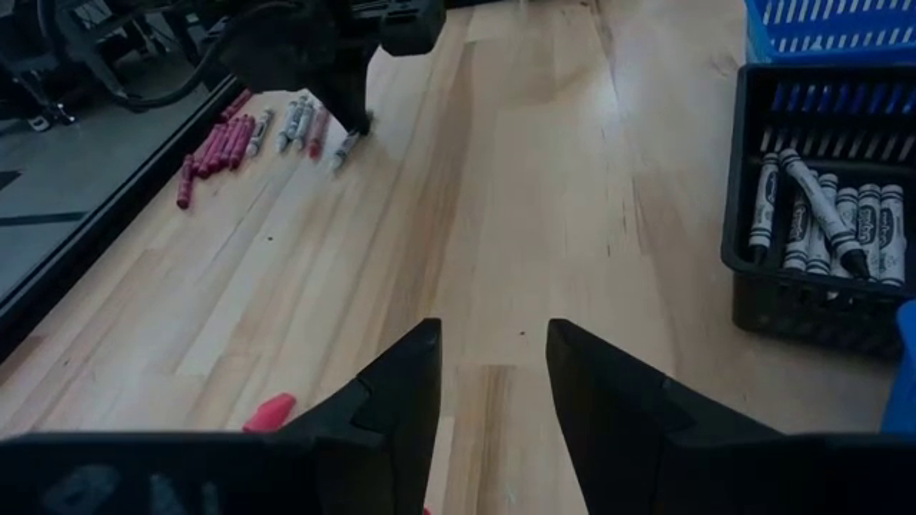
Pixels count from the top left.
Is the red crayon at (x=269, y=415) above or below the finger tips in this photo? below
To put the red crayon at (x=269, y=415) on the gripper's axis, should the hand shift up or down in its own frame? down
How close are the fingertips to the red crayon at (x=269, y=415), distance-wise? 151 millimeters
